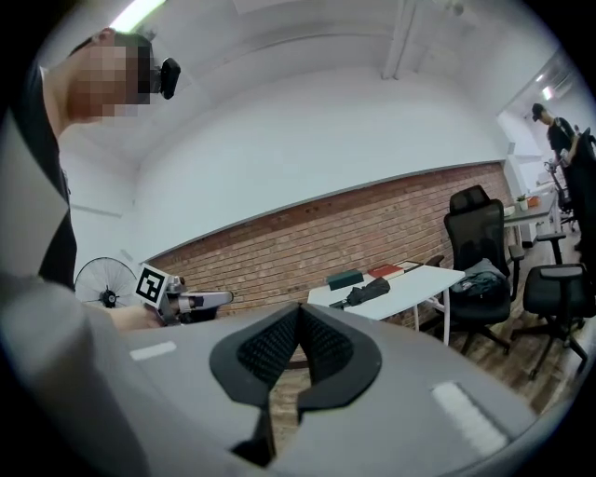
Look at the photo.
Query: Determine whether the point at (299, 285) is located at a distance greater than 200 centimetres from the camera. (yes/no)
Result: No.
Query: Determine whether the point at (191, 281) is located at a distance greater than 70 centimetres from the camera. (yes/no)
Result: Yes.
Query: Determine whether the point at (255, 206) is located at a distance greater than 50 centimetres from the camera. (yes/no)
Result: Yes.
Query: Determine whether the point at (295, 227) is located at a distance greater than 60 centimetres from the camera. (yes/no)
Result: Yes.
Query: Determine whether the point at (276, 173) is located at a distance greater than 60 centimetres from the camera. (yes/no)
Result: Yes.
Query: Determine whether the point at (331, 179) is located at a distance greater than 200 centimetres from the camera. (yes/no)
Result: No.
